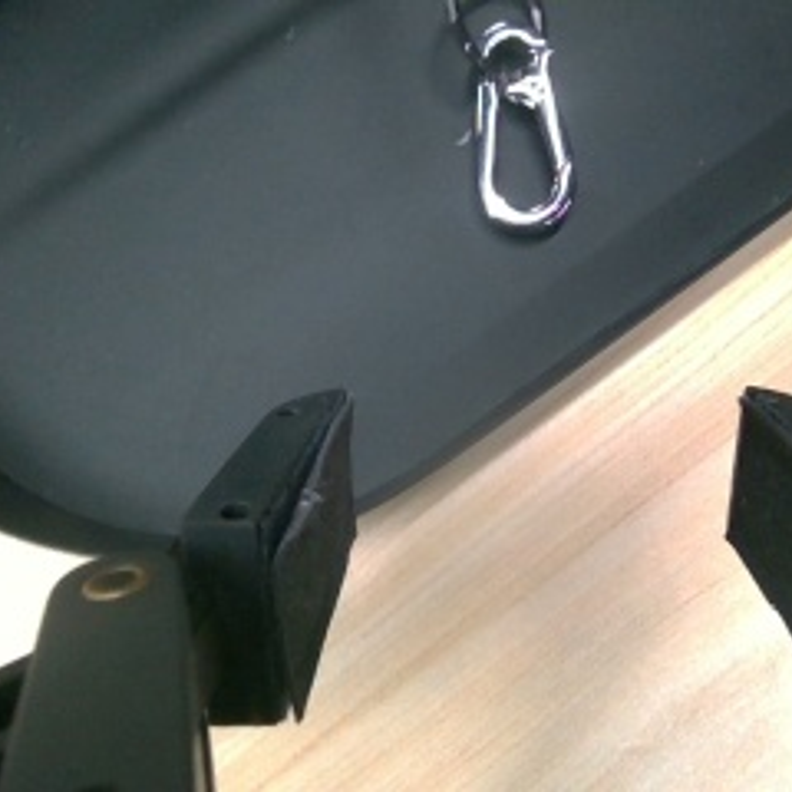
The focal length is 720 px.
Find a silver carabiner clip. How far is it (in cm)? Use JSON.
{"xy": [513, 51], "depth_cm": 17.3}
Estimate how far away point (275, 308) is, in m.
0.17
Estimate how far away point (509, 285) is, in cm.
17.0
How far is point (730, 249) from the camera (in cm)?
17.6
